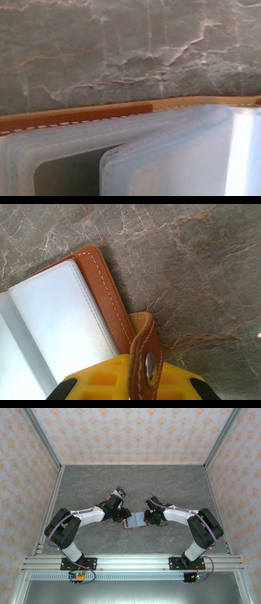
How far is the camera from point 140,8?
0.355 ft

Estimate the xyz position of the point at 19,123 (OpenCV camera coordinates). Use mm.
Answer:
(-27, 6, 93)

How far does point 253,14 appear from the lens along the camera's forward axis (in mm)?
135

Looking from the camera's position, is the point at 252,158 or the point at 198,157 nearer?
the point at 198,157

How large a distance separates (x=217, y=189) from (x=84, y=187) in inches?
1.83

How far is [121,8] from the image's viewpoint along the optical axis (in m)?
0.10

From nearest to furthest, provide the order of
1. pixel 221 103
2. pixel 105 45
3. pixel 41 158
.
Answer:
1. pixel 41 158
2. pixel 105 45
3. pixel 221 103

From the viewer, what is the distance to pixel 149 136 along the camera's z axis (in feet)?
0.32

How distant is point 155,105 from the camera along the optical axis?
0.12 meters

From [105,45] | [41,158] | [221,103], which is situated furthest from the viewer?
[221,103]

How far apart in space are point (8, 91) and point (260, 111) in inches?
3.21

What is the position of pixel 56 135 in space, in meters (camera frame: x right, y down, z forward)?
(-0.018, 0.009, 0.091)

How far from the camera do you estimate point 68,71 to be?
10.0cm

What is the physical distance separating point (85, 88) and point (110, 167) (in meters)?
0.03

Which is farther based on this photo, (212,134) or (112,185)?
(212,134)

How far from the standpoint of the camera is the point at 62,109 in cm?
10.1

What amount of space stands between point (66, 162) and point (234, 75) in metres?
0.07

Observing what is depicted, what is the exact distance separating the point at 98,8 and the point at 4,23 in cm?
2.4

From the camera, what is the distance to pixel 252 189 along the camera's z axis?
13.3 cm

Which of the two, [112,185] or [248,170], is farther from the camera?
[248,170]

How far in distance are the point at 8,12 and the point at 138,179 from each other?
48 mm

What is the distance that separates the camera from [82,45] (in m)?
0.10

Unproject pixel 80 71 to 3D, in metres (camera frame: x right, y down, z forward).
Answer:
(-0.013, -0.007, 0.102)
